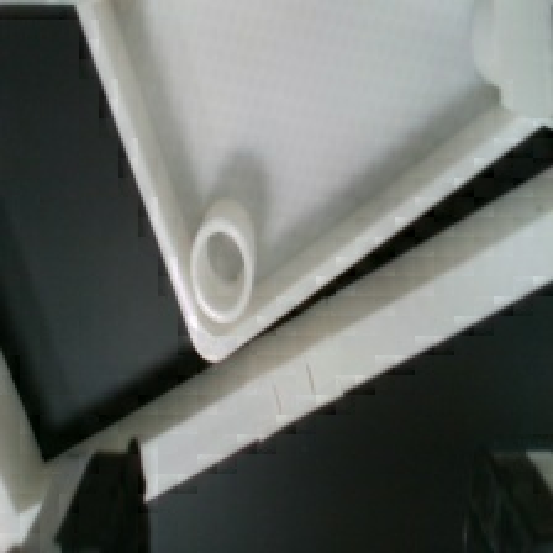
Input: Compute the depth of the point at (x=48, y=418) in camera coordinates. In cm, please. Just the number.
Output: 26.0
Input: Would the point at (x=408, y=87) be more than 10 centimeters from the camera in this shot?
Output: Yes.
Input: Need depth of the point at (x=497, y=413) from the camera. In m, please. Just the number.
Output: 0.251
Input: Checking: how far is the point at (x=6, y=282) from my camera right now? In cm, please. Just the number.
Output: 24.2
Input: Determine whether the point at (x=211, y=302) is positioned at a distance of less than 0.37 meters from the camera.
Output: Yes.
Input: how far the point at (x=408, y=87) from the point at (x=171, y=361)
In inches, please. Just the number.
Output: 6.7
